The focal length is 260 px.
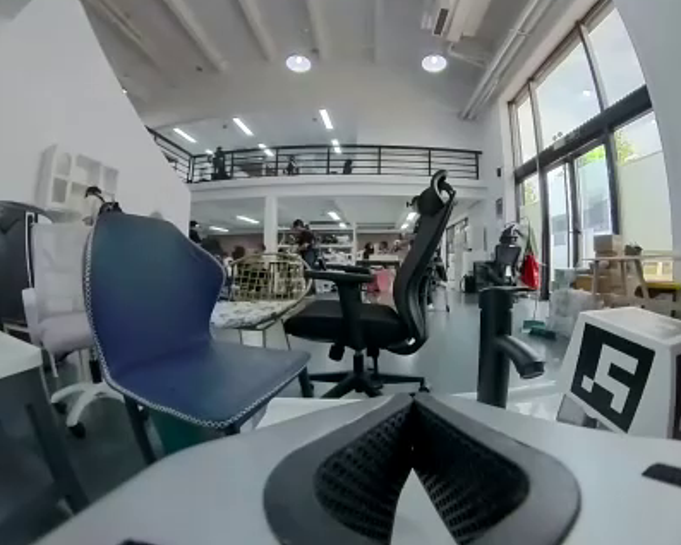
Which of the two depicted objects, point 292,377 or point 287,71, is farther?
point 287,71

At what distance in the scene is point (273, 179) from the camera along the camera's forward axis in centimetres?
600.1

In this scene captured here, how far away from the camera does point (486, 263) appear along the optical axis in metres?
4.703

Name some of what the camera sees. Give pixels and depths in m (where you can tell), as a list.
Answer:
- faucet [496,347]
- blue chair [151,323]
- black office chair [412,287]: 0.990 m

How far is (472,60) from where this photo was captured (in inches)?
156.26

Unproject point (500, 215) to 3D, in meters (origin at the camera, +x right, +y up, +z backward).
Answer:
(3.519, 1.319, -5.014)

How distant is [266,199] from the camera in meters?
6.130

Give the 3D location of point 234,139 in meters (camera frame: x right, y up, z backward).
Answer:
(-3.250, 3.807, -7.233)

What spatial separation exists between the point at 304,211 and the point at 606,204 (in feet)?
21.871

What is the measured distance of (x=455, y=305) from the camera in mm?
3917

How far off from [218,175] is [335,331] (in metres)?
6.944

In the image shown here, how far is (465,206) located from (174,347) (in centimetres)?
708.6

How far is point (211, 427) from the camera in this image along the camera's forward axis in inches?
16.48

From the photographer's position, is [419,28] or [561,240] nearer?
[561,240]

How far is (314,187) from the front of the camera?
19.608 feet

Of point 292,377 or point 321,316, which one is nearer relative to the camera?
point 292,377

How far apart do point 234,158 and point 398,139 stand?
4.182 meters

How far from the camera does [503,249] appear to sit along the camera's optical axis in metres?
3.694
